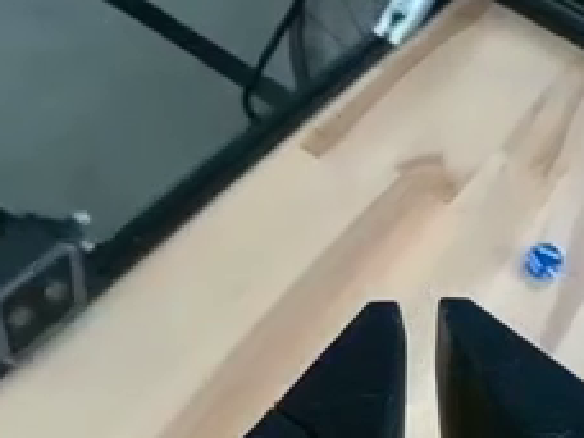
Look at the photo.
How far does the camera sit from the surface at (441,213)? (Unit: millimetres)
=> 461 millimetres.
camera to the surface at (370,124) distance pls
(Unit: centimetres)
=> 50.0 centimetres.
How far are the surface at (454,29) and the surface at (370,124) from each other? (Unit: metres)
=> 0.132 metres.
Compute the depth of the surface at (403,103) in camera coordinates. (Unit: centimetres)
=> 51.9 centimetres.
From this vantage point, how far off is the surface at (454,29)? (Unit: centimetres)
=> 58.2 centimetres.
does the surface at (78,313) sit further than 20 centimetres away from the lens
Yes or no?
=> Yes.
